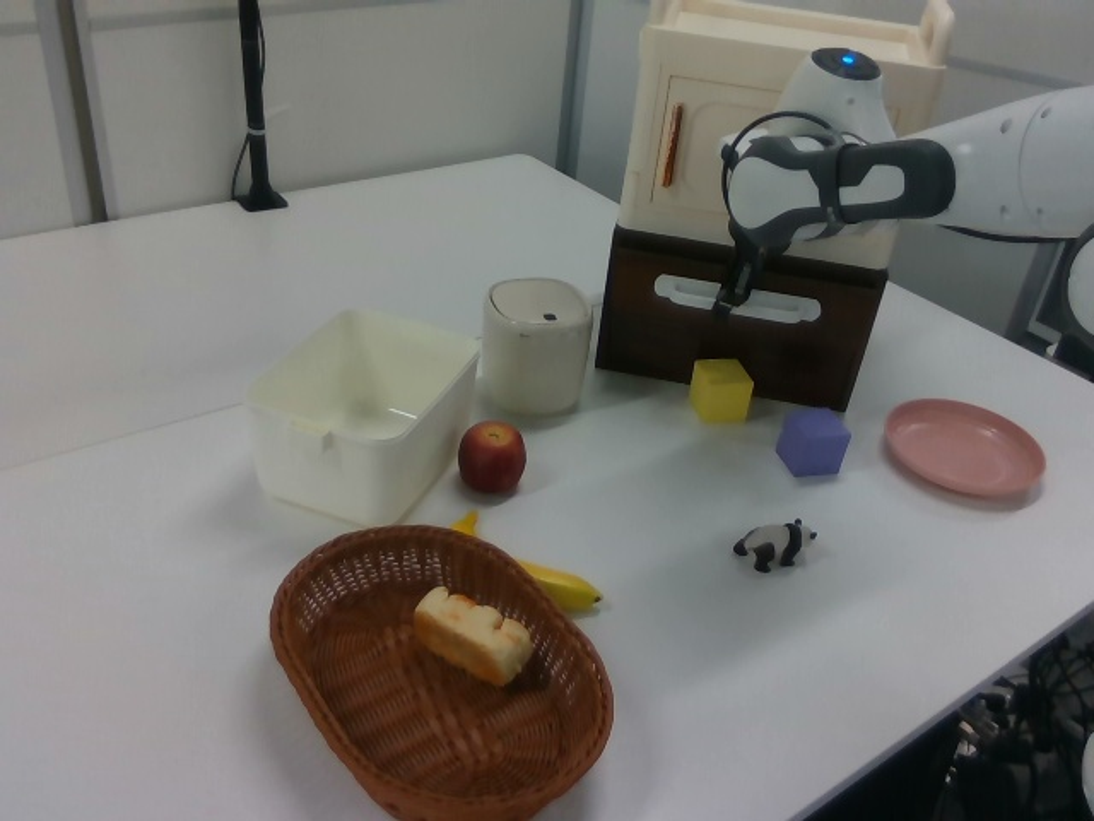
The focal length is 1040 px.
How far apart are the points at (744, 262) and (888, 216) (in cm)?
33.4
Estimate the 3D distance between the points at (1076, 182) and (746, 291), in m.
0.47
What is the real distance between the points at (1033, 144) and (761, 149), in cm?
26.3
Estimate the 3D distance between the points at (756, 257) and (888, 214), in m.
0.33
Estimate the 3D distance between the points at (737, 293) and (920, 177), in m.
0.38
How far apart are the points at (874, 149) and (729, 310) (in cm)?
42.8
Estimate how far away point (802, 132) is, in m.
1.02
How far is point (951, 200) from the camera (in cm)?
80.4
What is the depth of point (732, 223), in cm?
116.7
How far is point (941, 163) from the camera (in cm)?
79.8
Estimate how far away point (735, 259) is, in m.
1.20
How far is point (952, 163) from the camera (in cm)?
79.6
